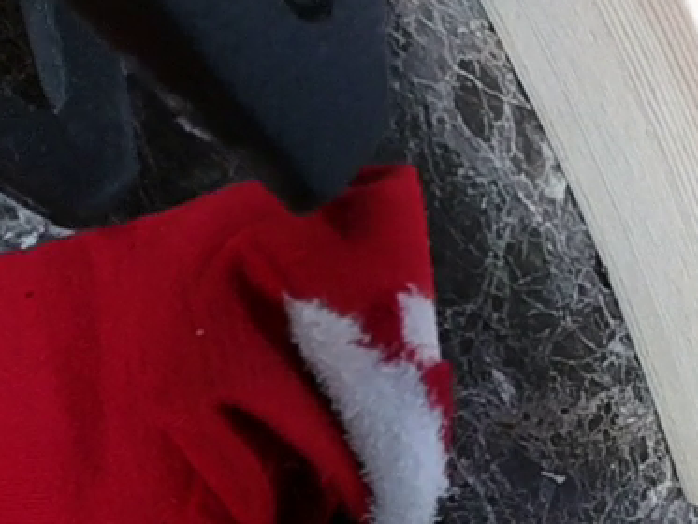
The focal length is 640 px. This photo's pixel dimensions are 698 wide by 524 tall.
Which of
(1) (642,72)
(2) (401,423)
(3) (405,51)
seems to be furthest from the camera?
(3) (405,51)

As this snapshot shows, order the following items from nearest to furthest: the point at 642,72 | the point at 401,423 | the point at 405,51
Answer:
the point at 401,423 → the point at 642,72 → the point at 405,51

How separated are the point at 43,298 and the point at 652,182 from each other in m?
0.12

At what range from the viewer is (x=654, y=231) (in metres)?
0.14

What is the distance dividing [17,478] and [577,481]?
0.425 feet

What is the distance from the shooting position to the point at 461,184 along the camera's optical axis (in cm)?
14.2

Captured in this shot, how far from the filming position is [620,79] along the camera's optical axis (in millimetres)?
124

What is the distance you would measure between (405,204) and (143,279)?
41mm

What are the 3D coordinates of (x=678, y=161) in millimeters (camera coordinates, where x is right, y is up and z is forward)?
(69, 21, 122)

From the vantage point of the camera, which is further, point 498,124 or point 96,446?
point 498,124

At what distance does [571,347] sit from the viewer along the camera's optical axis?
15.2cm

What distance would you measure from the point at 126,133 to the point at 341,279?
38mm

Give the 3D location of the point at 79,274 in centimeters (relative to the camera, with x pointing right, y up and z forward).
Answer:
(-4.1, -0.2, 9.1)

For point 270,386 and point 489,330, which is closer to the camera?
point 270,386

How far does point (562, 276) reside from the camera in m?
0.15

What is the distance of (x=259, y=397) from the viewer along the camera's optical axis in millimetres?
77

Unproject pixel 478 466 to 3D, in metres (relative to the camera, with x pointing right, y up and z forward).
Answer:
(0.029, -0.047, 0.139)

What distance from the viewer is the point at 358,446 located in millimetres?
72

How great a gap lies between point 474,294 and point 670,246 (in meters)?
0.05

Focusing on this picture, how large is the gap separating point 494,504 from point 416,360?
8.6cm

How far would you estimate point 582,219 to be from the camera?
0.16m

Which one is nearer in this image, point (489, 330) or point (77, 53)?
point (77, 53)

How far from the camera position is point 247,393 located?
7.9 cm
